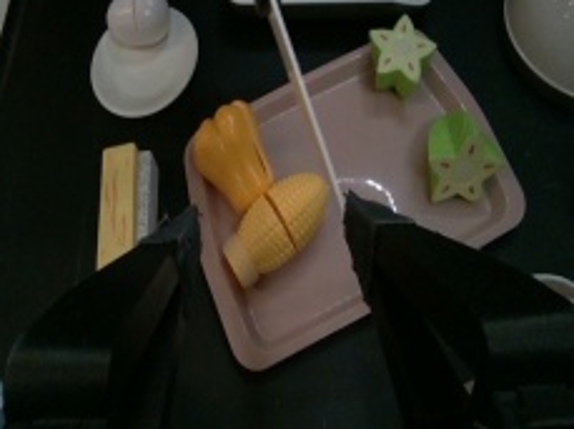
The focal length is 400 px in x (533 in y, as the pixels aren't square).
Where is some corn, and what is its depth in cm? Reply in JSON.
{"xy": [279, 229], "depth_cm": 24.5}
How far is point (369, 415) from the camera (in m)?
0.23
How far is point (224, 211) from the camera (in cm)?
28.8
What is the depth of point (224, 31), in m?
0.36
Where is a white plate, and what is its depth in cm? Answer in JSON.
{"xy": [129, 68], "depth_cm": 34.4}
